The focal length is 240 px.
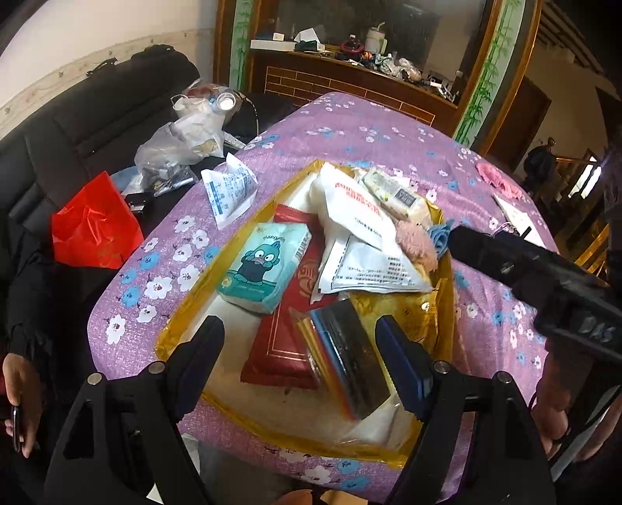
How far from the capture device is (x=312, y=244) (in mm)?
204

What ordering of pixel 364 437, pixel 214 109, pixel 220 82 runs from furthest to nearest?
pixel 220 82 > pixel 214 109 > pixel 364 437

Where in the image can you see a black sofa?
(97,124)

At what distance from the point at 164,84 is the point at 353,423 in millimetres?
1323

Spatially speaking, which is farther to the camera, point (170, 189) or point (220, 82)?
point (220, 82)

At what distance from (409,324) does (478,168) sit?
0.672m

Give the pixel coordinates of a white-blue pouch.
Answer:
(229,190)

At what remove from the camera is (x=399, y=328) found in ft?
0.314

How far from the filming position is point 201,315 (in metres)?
0.172

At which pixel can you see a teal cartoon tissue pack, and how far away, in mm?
(264, 264), 175 mm

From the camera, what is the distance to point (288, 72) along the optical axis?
1033 mm

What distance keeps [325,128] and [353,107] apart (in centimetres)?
24.9

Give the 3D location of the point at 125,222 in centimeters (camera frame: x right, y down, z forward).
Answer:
(-49.5, -9.4, 55.0)

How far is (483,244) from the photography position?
8.4cm

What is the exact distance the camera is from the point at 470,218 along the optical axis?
0.349m

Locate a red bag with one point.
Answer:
(93, 225)

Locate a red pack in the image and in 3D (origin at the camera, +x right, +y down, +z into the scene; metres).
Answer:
[283, 349], at (-0.011, 0.064, 0.155)

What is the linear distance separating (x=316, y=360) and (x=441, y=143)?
0.701 metres

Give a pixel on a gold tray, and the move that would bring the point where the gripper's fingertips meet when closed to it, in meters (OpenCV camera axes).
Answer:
(170,330), offset (-0.083, 0.014, 0.004)

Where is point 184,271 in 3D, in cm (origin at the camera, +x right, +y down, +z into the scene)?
(-10.5, 1.4, 20.2)

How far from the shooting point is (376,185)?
0.218 metres

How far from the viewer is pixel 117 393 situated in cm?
5.5

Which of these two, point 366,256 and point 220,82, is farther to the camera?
point 220,82
